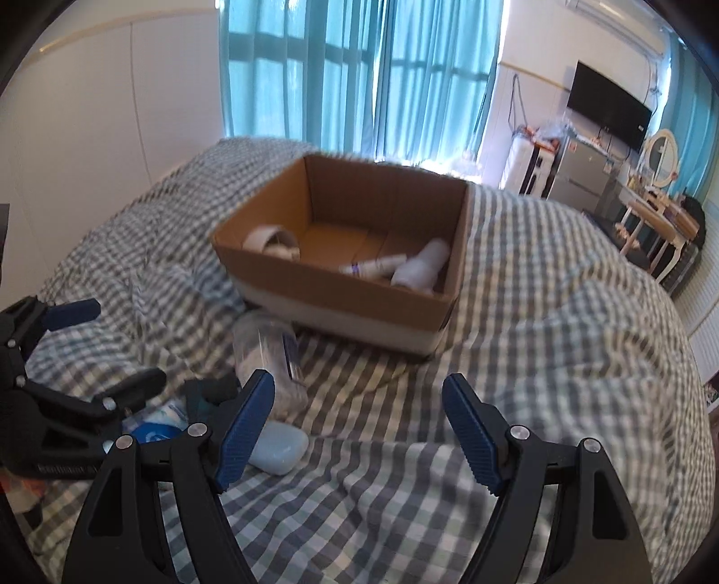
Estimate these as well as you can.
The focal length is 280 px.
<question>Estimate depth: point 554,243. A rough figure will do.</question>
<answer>12 in.</answer>
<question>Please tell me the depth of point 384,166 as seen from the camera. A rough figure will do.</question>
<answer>12 in.</answer>
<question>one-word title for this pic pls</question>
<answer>Bedroom</answer>
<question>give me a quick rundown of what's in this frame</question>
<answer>A bed with a rumpled checked cover has an open cardboard box on it, with a few items inside and a clear plastic container and other small things in front. Black gripper parts with blue pads show in the foreground. Behind the bed are teal curtains, a wall-mounted screen and a table with an oval mirror.</answer>
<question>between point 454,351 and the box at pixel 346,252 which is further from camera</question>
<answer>The box at pixel 346,252.</answer>
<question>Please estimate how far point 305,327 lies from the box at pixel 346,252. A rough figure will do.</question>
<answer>5 in.</answer>
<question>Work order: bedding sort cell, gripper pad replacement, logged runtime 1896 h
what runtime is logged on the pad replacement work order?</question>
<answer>The logged runtime is 1896 h.</answer>
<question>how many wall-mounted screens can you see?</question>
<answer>just one</answer>
